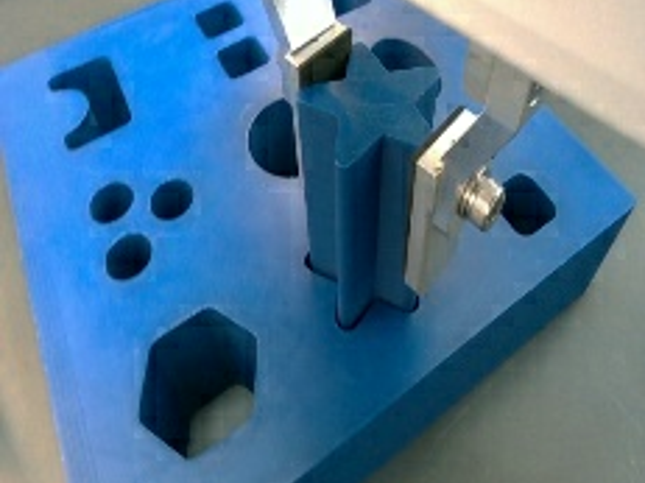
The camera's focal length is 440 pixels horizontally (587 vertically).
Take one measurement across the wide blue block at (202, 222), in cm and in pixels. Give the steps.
Actual size: about 23.7 cm
Opposite edges: (54, 48), (394, 447)
Apparent size = sqrt((394 - 54)^2 + (447 - 48)^2) = 524 px
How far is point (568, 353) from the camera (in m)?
0.212
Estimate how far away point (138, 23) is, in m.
0.243
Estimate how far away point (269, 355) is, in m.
0.157
